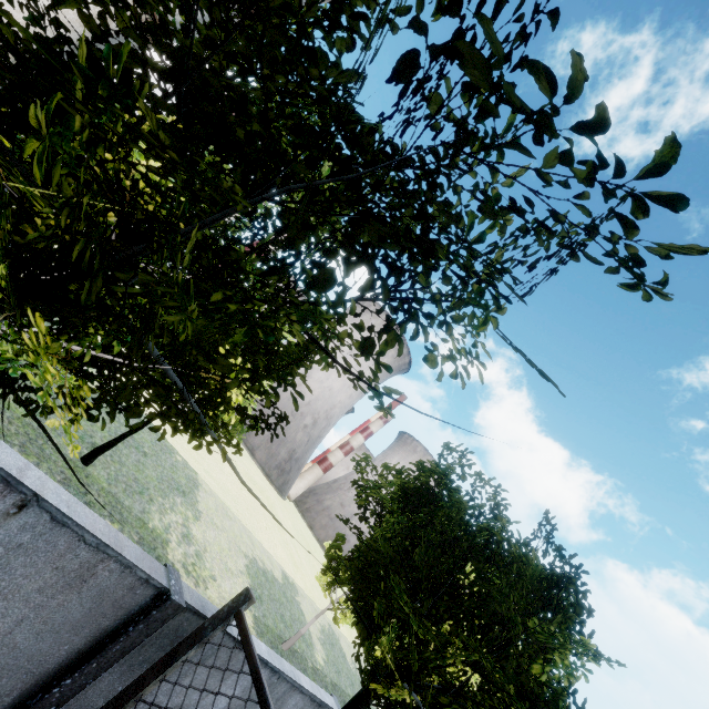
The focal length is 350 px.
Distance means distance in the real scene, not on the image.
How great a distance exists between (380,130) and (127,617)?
7091 mm

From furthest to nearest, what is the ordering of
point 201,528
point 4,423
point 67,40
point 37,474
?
1. point 201,528
2. point 4,423
3. point 67,40
4. point 37,474

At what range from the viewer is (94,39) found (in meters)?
3.86

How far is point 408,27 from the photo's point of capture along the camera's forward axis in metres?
1.70

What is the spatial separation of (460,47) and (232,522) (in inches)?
998

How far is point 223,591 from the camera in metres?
14.1

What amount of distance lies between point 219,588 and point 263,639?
10.6 feet

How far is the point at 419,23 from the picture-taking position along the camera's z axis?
1.72 m

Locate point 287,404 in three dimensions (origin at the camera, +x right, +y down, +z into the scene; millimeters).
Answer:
(-14038, 10557, 74250)

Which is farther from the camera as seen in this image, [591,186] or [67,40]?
[67,40]

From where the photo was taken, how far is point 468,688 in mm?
9195

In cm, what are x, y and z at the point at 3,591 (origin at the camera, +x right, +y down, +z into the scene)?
(-153, 103, 154)

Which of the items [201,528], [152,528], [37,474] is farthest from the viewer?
[201,528]

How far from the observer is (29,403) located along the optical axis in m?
3.72

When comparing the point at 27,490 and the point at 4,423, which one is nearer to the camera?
the point at 27,490

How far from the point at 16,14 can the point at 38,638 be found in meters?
47.7

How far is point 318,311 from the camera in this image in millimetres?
3963

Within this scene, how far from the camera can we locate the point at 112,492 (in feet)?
35.5

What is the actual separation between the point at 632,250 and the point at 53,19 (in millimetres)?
5417

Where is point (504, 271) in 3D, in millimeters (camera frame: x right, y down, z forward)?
(1249, -687, 2949)

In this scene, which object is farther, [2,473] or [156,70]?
[156,70]

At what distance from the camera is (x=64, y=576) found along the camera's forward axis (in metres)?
1.66

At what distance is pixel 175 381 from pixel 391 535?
9.27m
